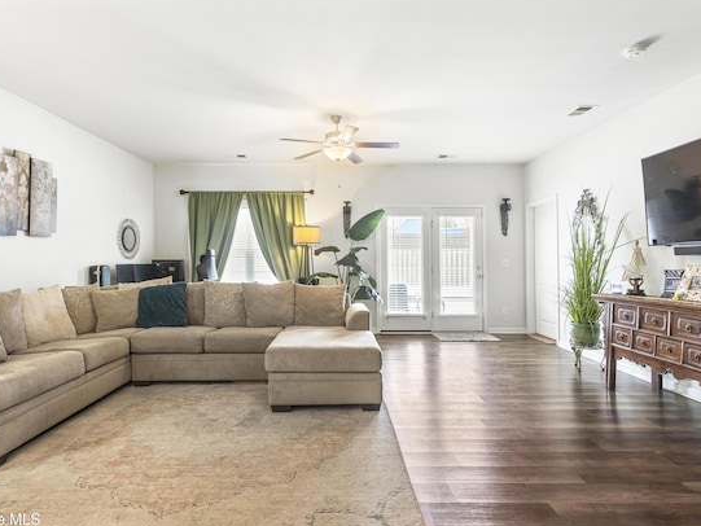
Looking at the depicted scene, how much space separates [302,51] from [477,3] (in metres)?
1.21

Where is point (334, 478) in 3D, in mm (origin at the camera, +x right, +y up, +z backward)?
(-86, -1156, -2100)

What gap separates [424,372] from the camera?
4143mm

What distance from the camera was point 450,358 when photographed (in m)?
4.74

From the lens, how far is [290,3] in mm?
2338

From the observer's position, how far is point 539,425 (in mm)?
2828

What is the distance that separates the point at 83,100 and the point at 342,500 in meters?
4.11

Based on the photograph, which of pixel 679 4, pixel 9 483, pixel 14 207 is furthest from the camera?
pixel 14 207

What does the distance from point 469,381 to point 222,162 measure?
4785 millimetres

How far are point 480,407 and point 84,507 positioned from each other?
2654 mm

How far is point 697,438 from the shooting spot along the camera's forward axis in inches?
104

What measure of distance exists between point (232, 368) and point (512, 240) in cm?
482

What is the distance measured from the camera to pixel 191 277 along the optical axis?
6.28m

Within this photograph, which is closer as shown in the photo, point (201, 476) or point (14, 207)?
point (201, 476)

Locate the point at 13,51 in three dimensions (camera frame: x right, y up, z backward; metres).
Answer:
(-2.47, 1.55, -2.83)

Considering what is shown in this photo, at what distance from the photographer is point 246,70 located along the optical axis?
317cm

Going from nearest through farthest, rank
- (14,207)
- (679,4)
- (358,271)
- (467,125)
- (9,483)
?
(9,483)
(679,4)
(14,207)
(467,125)
(358,271)

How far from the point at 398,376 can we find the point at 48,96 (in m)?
4.29

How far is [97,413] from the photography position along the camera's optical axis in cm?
299

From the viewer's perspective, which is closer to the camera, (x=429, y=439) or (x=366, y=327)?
(x=429, y=439)

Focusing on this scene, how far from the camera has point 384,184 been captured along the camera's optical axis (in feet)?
21.0

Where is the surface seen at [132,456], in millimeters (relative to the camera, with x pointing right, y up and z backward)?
(-1311, -1165, -2320)

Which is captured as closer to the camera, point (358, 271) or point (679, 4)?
point (679, 4)
